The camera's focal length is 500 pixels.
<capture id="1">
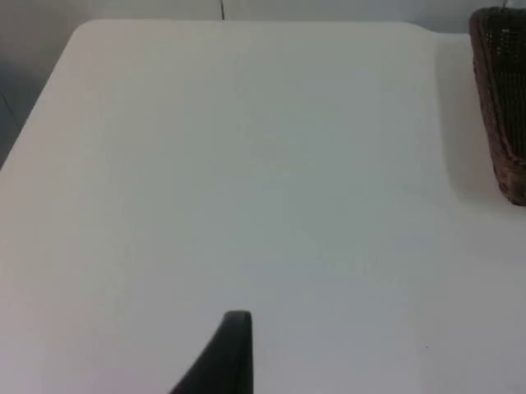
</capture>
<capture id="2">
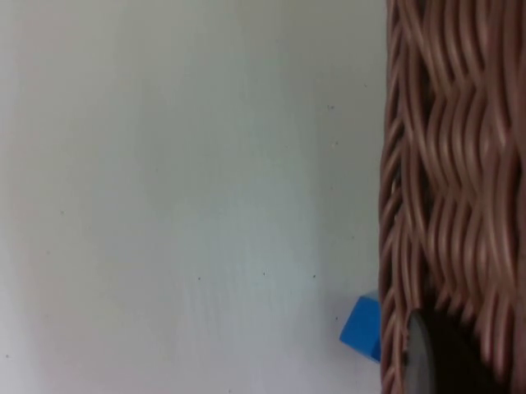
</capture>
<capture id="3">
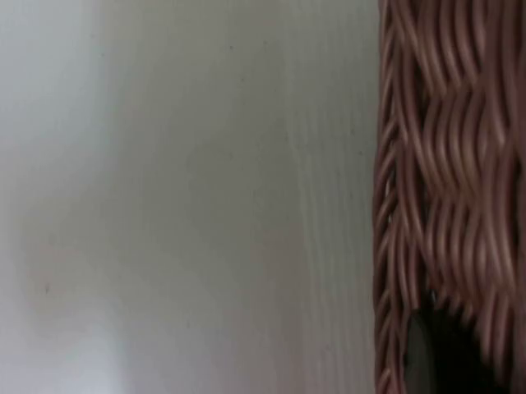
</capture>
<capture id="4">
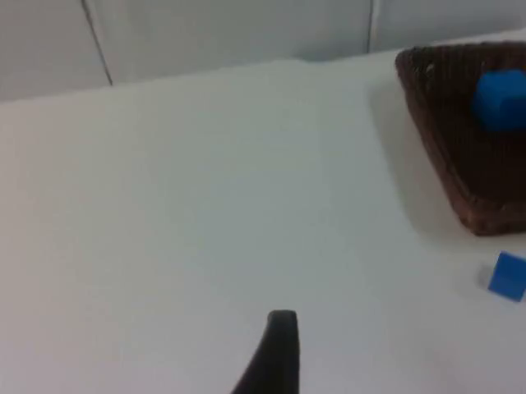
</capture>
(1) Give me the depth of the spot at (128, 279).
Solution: 49.9 centimetres
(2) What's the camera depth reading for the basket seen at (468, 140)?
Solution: 60.1 centimetres
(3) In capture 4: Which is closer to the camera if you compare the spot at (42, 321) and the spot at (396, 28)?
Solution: the spot at (42, 321)
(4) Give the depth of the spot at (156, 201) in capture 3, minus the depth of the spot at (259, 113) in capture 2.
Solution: -11.5 centimetres
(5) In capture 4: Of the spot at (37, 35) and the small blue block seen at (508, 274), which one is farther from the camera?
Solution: the spot at (37, 35)
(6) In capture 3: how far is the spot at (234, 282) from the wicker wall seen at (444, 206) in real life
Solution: 6.7 centimetres
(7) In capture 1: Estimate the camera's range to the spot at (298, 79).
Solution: 65.2 centimetres
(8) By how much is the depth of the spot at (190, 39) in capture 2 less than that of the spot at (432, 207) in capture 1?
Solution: 27.8 centimetres
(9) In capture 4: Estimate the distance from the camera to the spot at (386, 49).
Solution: 80.8 centimetres
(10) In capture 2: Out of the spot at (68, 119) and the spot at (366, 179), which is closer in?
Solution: the spot at (68, 119)
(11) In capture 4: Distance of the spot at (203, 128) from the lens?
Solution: 66.4 centimetres
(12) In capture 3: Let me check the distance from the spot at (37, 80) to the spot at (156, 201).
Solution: 4.1 centimetres
